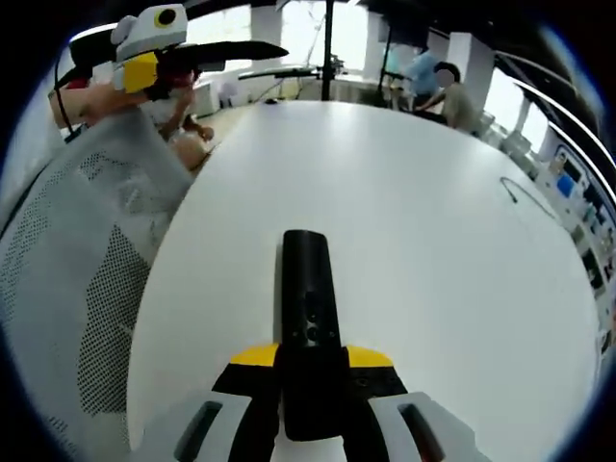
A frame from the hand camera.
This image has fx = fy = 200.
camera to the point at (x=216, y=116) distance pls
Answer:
110.1 inches
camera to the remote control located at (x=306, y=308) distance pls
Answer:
4.6 inches
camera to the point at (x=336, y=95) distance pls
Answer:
90.4 inches
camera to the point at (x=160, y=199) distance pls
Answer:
7.6 inches
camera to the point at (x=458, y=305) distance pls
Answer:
5.6 inches
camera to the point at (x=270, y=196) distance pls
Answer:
8.6 inches
